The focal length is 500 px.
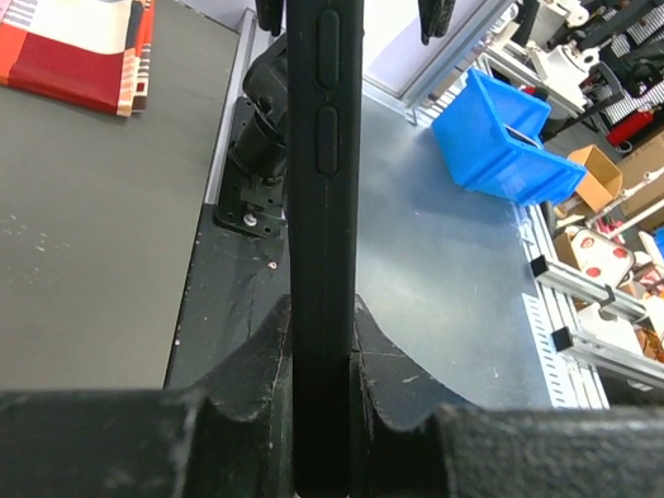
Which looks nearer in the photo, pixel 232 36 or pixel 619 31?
pixel 232 36

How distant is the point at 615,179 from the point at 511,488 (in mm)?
3391

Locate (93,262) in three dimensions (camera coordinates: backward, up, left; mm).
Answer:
(-390, -11, 191)

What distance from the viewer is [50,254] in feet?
1.227

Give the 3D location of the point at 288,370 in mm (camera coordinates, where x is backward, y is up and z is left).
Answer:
(-95, -23, 8)

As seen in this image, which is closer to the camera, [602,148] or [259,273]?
[259,273]

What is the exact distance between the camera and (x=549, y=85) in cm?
123.3

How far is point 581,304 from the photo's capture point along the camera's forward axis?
2.631 ft

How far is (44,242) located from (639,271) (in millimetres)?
2943

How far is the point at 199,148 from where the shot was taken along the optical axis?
0.522 metres

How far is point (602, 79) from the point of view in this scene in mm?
1864

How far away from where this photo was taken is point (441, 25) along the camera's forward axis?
0.105m

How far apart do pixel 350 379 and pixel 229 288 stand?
361 millimetres

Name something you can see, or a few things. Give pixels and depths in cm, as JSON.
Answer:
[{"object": "phone", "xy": [323, 191], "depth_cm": 8.9}]

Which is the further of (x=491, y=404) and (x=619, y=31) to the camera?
(x=619, y=31)

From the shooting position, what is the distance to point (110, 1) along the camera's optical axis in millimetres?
552

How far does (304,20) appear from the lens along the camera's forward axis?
8.0 centimetres

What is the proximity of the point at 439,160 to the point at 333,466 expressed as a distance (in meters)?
0.735
